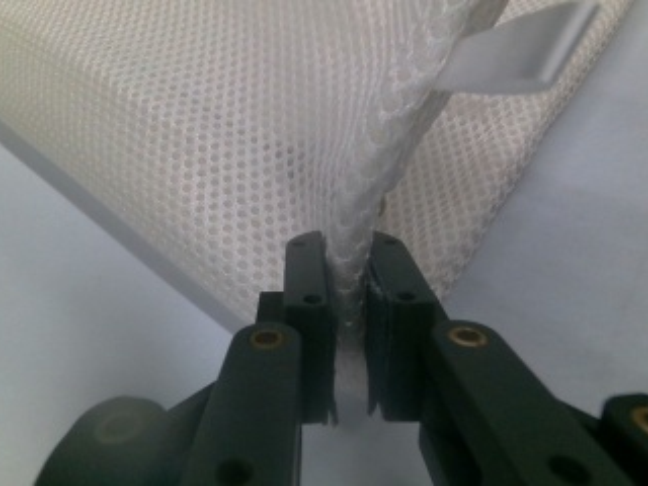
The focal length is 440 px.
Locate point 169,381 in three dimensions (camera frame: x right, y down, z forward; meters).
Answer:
(-0.049, 0.044, 0.136)

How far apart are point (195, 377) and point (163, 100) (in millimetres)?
101

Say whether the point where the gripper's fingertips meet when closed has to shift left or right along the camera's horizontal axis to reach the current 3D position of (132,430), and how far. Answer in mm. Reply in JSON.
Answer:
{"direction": "left", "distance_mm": 28}

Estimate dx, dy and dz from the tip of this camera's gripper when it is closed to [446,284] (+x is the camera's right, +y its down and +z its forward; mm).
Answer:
(31, 3, 13)

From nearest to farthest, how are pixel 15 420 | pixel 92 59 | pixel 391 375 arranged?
pixel 391 375 < pixel 15 420 < pixel 92 59

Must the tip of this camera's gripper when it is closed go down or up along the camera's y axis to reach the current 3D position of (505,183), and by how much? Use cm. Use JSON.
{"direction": "up", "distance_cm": 2.8}

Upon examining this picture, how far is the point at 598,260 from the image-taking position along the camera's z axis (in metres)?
0.143

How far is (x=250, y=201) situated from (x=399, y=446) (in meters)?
0.082

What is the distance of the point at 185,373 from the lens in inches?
5.43

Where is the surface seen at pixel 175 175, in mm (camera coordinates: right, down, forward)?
(-47, -22, 138)

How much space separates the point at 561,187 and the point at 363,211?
0.100 metres

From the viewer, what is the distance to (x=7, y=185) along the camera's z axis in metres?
0.198

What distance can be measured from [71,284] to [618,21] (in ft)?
0.824

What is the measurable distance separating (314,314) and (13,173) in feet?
0.656

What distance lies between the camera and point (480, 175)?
0.462ft

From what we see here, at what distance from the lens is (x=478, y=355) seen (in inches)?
2.57

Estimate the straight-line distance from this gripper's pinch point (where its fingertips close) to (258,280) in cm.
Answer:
2.1

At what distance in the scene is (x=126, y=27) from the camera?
0.625 ft

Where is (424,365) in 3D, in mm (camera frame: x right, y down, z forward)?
(17, 21, 75)

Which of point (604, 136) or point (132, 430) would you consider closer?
point (132, 430)

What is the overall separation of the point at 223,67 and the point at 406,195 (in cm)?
9.5

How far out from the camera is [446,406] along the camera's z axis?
2.63 inches

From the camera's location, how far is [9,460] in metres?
0.127

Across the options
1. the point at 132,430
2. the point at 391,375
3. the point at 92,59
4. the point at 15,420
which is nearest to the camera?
the point at 132,430

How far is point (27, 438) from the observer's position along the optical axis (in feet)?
0.427

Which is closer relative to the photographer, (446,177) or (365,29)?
(446,177)
